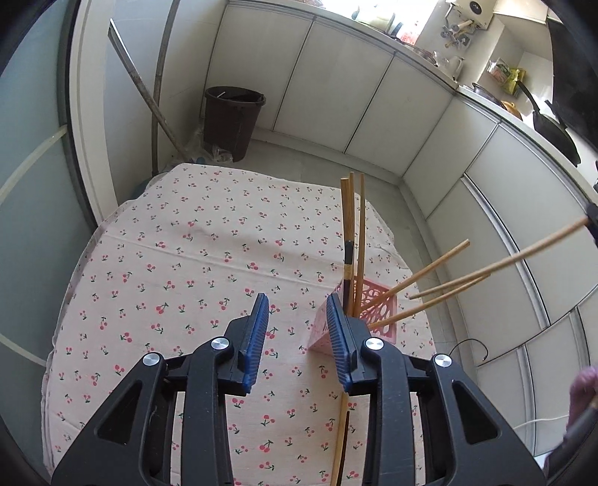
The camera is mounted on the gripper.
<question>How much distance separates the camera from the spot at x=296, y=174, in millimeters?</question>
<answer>That's 1054 millimeters.</answer>
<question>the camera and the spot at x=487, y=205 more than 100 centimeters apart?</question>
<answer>No</answer>
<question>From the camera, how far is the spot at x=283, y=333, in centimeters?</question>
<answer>Depth: 30 centimeters.</answer>
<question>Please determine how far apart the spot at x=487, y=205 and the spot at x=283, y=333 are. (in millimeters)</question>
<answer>Estimated: 881 millimeters.</answer>
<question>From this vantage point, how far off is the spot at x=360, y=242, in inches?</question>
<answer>That's 10 inches.</answer>
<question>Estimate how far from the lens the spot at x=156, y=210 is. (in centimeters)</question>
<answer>Estimated at 35 centimeters.</answer>
